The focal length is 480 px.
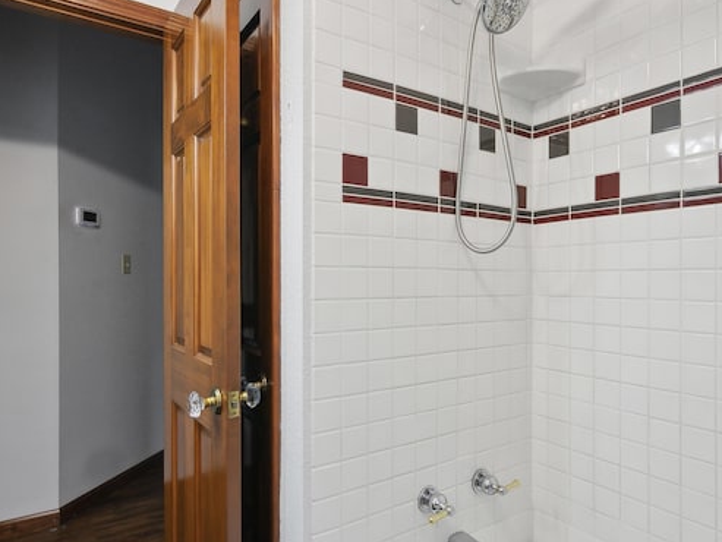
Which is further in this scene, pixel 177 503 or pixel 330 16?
pixel 177 503

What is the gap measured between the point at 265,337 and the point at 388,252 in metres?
0.41

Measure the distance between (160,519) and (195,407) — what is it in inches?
67.4

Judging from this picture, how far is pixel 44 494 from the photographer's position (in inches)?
93.5

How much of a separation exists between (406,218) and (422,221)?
0.06 meters

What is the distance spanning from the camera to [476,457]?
1420 millimetres

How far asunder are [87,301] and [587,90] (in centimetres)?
254

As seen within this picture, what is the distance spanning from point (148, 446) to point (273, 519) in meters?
2.16

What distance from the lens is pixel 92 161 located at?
8.72 feet

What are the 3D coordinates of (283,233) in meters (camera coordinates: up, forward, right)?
(0.09, 1.23, -0.19)

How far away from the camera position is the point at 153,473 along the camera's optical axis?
9.82 ft

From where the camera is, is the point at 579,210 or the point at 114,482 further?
the point at 114,482

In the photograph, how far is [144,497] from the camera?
106 inches

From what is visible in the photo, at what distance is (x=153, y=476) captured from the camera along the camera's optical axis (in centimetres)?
295

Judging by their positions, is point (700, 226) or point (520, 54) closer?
point (700, 226)

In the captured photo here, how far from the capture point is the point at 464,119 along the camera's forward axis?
134cm

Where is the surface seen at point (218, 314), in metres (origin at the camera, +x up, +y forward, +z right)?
(-0.10, 1.12, -0.32)

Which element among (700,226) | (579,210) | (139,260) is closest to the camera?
(700,226)

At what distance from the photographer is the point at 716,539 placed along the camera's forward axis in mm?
1121

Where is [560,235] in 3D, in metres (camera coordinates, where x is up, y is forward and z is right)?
(0.11, 1.50, 0.64)

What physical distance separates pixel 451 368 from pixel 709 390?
0.64 metres

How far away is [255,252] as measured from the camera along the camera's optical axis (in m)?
1.45

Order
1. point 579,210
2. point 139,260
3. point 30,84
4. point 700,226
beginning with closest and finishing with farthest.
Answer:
point 700,226 → point 579,210 → point 30,84 → point 139,260
